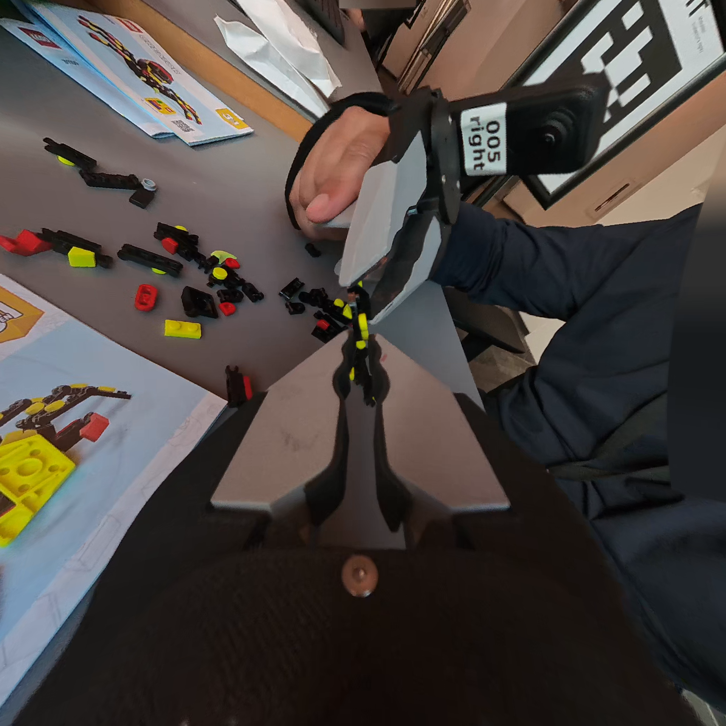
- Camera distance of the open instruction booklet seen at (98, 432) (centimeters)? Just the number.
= 11.7
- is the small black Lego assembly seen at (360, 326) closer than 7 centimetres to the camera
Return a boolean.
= false
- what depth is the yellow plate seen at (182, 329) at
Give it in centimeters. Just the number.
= 15.7
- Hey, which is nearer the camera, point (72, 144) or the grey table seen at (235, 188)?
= point (72, 144)
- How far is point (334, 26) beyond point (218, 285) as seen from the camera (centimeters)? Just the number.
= 50.7
